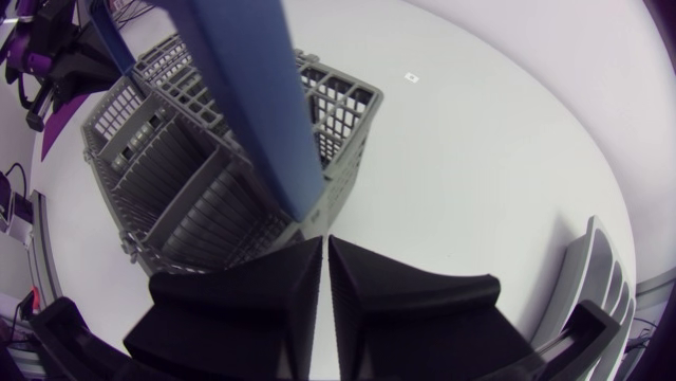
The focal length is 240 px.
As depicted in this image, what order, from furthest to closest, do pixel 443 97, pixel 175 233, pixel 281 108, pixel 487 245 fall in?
pixel 443 97, pixel 487 245, pixel 175 233, pixel 281 108

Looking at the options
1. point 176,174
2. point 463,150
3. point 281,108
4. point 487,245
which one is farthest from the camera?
point 463,150

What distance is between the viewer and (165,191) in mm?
154

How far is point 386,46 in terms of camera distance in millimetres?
334

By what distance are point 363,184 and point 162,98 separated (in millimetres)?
193

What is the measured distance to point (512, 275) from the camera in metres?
0.183

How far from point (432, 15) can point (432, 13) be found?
0.106 feet

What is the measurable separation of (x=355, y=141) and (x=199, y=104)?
101mm

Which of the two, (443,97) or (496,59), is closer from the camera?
(443,97)

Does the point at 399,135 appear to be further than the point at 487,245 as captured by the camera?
Yes

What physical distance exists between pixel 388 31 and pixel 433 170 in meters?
0.277

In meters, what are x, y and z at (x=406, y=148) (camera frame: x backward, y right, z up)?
(-0.249, 0.084, 0.032)

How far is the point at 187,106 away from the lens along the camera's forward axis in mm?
129

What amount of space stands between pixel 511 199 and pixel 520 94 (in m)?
0.223

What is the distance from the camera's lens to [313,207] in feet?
0.321

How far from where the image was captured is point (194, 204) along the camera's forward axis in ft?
0.403

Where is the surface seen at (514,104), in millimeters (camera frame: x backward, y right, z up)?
(-288, 302, 120)

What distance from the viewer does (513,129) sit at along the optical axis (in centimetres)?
26.5

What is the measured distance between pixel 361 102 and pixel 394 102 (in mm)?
167

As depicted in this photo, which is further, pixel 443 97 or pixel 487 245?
pixel 443 97

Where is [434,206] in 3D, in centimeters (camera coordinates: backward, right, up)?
(-22.0, 10.5, -2.8)

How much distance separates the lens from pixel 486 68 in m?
0.323

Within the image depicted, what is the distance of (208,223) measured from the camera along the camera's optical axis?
0.136 m
